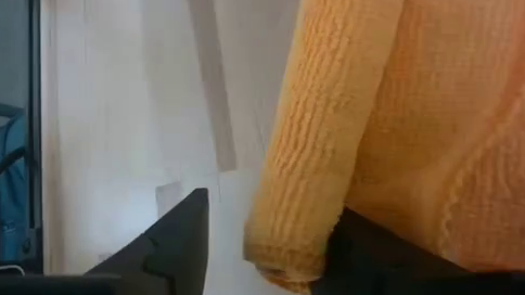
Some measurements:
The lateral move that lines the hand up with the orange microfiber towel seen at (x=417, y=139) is 4.1 cm to the right.
